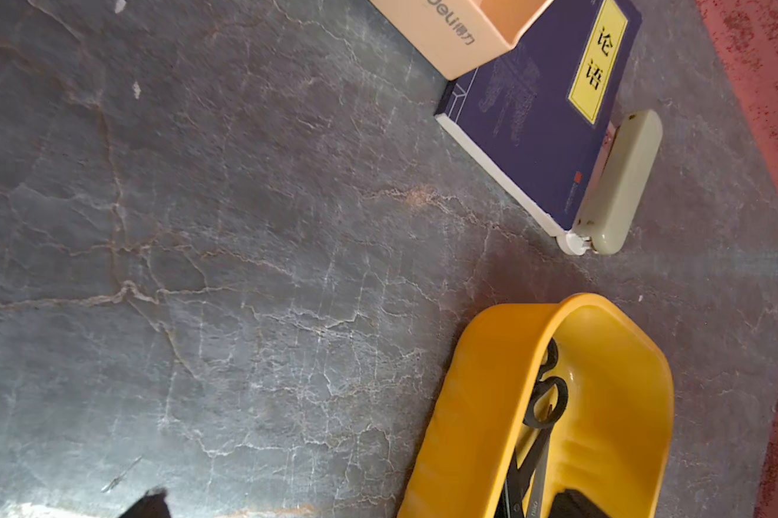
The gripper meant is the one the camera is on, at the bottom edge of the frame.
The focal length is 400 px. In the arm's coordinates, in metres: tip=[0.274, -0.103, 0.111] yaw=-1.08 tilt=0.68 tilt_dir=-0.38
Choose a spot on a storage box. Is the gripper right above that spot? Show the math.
Storage box: at (444, 2)
Going straight down, the gripper lands at: (241, 395)
Gap right in the picture ≈ 0.086 m
Gap up in the picture ≈ 0.171 m
Picture right, in the arm's axes = (cos(yaw), sin(yaw)) = (cos(-1.08), sin(-1.08)) = (0.471, -0.882)
Picture up, in the arm's axes = (-sin(yaw), cos(yaw)) = (0.882, 0.471)
Move = gap right · picture right + gap up · picture up = 0.086 · (0.471, -0.882) + 0.171 · (0.882, 0.471) = (0.191, 0.005) m
New position = tip + move = (0.274, -0.103) + (0.191, 0.005) = (0.465, -0.098) m
Distance to move = √(0.191² + 0.005²) = 0.191 m
Lined up (within 0.02 m)? 0.191 ≥ 0.02, so no
